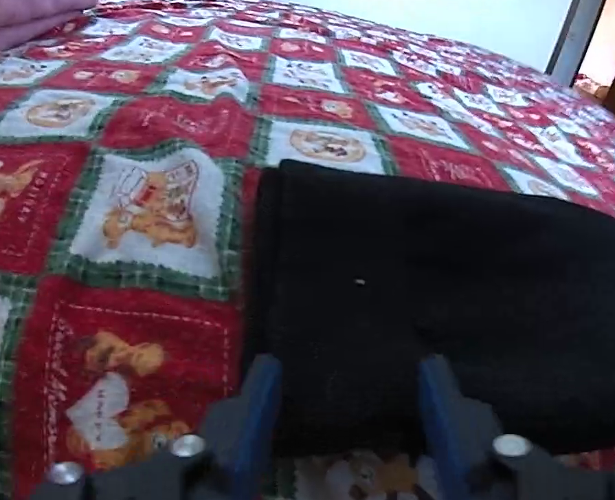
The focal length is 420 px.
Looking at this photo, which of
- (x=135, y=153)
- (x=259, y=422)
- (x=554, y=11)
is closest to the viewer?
(x=259, y=422)

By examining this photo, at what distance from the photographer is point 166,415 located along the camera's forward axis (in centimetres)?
12.8

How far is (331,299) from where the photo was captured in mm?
152

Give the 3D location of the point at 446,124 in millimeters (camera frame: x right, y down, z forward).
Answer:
(136, -125, 387)

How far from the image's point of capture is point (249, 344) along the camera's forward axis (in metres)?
0.138

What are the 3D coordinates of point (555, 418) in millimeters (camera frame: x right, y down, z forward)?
(93, 65, 131)

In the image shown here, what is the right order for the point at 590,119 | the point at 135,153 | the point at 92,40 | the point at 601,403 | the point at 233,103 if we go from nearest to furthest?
the point at 601,403 < the point at 135,153 < the point at 233,103 < the point at 92,40 < the point at 590,119

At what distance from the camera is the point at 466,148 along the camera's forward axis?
13.28 inches

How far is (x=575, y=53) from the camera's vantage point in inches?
140.51

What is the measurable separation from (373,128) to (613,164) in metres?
0.470

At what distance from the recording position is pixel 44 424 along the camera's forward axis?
0.115 m

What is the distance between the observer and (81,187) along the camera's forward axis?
18.8 cm

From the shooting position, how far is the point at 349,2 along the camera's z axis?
207.6 cm

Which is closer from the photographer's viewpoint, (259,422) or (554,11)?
(259,422)

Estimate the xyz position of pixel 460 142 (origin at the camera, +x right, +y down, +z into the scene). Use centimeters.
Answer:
(13.5, -9.7, 34.9)

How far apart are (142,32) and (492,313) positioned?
1.783 feet

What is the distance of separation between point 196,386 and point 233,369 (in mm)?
15

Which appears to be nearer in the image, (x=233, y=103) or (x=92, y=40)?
(x=233, y=103)

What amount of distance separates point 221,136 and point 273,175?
0.237 ft

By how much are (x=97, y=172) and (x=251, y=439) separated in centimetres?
17.0

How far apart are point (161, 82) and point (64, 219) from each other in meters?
0.189

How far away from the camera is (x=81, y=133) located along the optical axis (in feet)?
0.726

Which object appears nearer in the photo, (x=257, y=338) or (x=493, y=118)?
(x=257, y=338)
